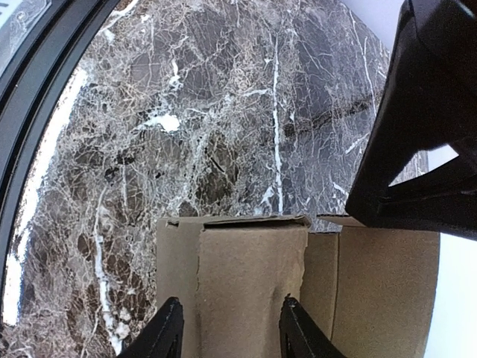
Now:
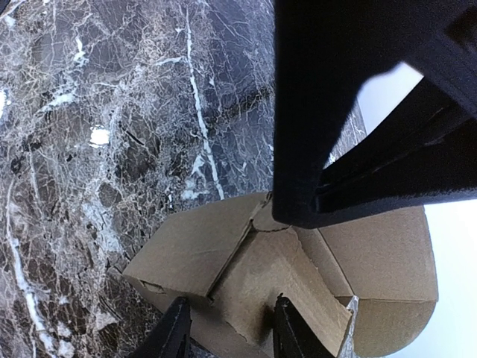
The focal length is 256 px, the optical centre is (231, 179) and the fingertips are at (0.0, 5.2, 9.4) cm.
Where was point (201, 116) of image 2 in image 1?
[278, 150]
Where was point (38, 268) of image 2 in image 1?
[116, 262]
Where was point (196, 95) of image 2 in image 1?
[276, 129]
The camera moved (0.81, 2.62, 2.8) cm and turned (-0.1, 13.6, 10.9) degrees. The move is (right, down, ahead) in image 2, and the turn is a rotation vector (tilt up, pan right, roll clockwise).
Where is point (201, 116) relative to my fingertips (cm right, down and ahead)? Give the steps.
In image 1: (278, 150)
Lens distortion: small
Corrected for the turn = (278, 150) rotated by (0.1, -13.6, -10.9) degrees = (211, 147)
Disparity in y = 147 − 116 = 31 px
Pixels from centre = 147 − 179 = -32 px
Depth = (focal length × move down − pixels from centre × move ahead) / disparity = (256 × 2.62 − (-32) × 2.8) / 31 = (670.72 − (-89.6)) / 31 = 760.32 / 31 = 24.5 cm
Right of the camera ≈ -2.9 cm
Down from the camera ≈ -6.2 cm
From the fingertips = (right, down, depth) − fingertips = (-2.9, -6.2, 24.5) − (0.0, 5.2, 9.4) = (-2.9, -11.4, 15.1) cm
Would closing now pinch that exact spot? no
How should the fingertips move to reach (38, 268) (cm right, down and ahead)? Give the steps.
In image 1: (116, 262)
Lens distortion: too large to triangulate
Depth by eye ≈ 11.8 cm
Right of the camera ≈ -11.7 cm
Down from the camera ≈ 5.4 cm
From the fingertips = (right, down, depth) − fingertips = (-11.7, 5.4, 11.8) − (0.0, 5.2, 9.4) = (-11.7, 0.2, 2.4) cm
Would closing now pinch that exact spot? no
